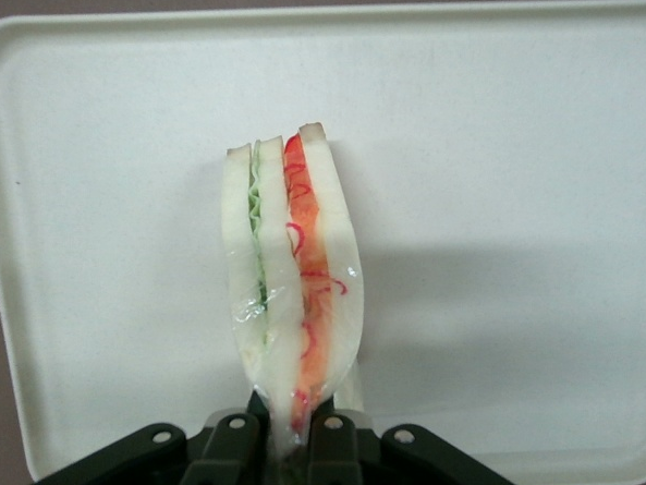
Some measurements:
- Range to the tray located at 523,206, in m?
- Maybe 0.229 m.
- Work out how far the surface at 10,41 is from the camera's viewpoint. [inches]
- The camera is 8.5 in from the surface at 10,41.
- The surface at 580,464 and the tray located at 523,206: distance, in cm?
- About 16.4 cm.
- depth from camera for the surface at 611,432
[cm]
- Its depth is about 24.8 cm.
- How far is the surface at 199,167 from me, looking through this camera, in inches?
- Around 8.9 in.
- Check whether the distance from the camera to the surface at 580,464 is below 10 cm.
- No
